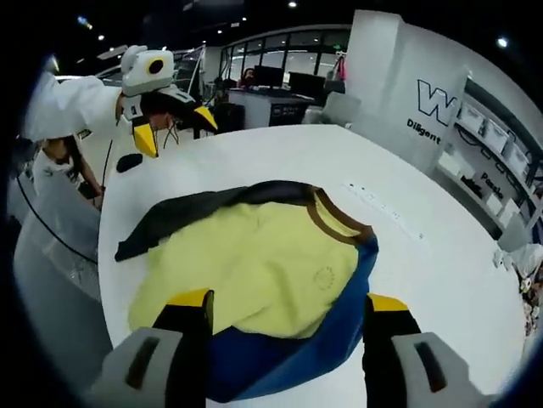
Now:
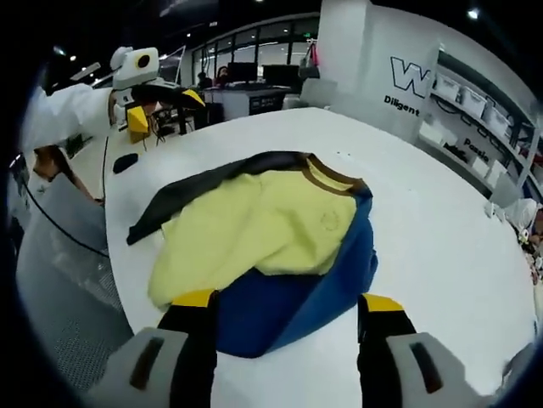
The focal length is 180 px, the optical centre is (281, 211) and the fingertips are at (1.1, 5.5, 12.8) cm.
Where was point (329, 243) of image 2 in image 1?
[317, 306]
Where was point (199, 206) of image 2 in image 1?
[189, 235]
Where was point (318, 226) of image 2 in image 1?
[310, 283]
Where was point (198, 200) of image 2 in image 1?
[188, 228]
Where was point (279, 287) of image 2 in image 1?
[257, 344]
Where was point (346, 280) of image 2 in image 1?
[327, 347]
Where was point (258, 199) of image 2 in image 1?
[252, 237]
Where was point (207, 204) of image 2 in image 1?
[197, 234]
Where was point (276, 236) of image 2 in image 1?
[263, 287]
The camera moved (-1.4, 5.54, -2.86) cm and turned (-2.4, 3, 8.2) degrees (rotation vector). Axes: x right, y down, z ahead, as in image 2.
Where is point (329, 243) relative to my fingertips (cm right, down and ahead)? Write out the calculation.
Match in image 1: (317, 306)
Lens distortion: too large to triangulate
Depth ~ 22.0 cm
Right of the camera ~ 6.1 cm
Down from the camera ~ 4.0 cm
Offset = (right, down, depth) - fingertips = (6.1, 4.0, 22.0) - (1.1, 5.5, 12.8) = (5.0, -1.5, 9.2) cm
Between the fingers? no
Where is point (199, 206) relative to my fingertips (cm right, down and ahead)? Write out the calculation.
Match in image 1: (189, 235)
Lens distortion: too large to triangulate
Depth ~ 26.7 cm
Right of the camera ~ -13.1 cm
Down from the camera ~ -0.9 cm
Offset = (right, down, depth) - fingertips = (-13.1, -0.9, 26.7) - (1.1, 5.5, 12.8) = (-14.2, -6.4, 13.9) cm
Between the fingers? no
